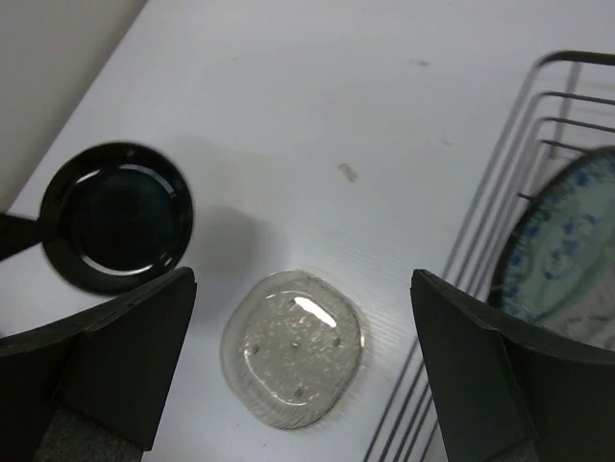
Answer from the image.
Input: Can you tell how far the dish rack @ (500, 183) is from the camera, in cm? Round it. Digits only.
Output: 38
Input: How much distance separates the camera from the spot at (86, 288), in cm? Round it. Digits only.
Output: 34
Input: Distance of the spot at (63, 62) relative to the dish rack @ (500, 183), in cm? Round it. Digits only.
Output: 73
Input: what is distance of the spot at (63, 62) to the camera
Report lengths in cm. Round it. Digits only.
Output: 66
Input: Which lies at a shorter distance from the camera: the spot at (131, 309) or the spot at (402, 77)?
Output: spot at (131, 309)
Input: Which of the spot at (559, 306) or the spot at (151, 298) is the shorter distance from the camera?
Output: spot at (151, 298)
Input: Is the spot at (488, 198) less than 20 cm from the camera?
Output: no
